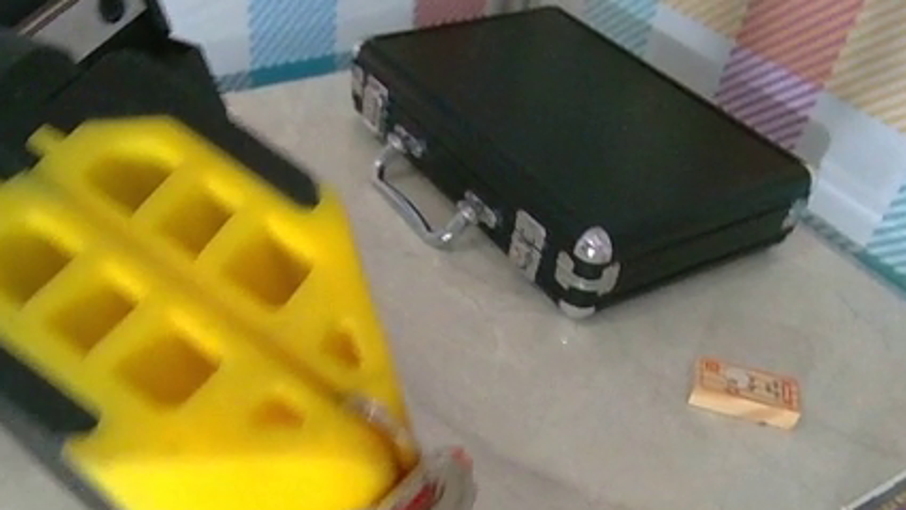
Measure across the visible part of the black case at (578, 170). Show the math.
True size ≈ 31.0 cm
Opposite edges: (369, 39), (721, 260)
Size in the image = √((721 - 369)² + (260 - 39)²) = 416 px
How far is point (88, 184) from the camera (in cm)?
11.2
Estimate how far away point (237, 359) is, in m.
0.103
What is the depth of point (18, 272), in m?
0.108
